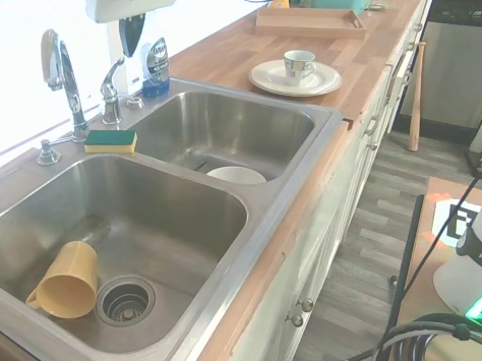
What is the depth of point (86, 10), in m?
0.71
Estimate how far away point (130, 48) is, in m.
0.82
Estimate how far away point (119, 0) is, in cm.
71.6
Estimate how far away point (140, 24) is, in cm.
79.9
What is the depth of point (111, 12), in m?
0.72
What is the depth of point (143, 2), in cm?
75.8
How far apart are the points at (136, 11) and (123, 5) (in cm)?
3.8
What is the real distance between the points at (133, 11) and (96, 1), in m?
0.09
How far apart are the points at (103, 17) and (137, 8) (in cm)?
7.8
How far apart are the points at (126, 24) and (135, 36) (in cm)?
3.9
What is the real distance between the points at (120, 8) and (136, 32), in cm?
8.0
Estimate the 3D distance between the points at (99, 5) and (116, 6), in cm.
3.8
